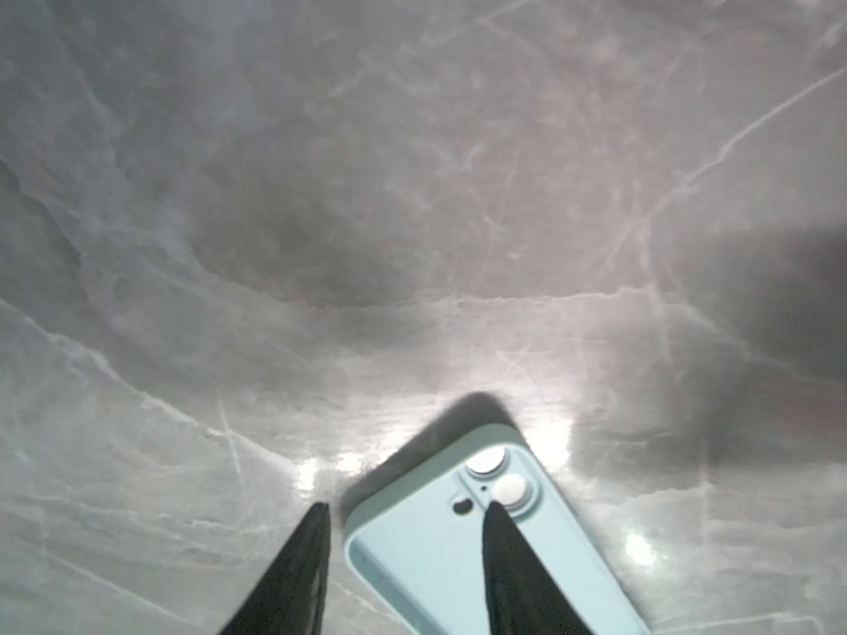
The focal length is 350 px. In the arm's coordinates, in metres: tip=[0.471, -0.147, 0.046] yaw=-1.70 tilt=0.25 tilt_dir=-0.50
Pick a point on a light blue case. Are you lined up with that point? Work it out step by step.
Light blue case: at (413, 545)
Going straight down, the gripper lands at: (397, 455)
Offset right in the picture ≈ 0.005 m
Offset up in the picture ≈ -0.039 m
Picture right, in the arm's axes = (cos(yaw), sin(yaw)) = (cos(-1.70), sin(-1.70)) = (-0.129, -0.992)
Picture up, in the arm's axes = (-sin(yaw), cos(yaw)) = (0.992, -0.129)
Move = offset right × picture right + offset up × picture up = 0.005 × (-0.129, -0.992) + (-0.039) × (0.992, -0.129) = (-0.039, 0.000) m
Goal = tip + move = (0.471, -0.147) + (-0.039, 0.000) = (0.432, -0.147) m
Distance to move = √((-0.039)² + 0.000²) = 0.039 m
Lined up (within 0.02 m)? 0.039 ≥ 0.02, so no
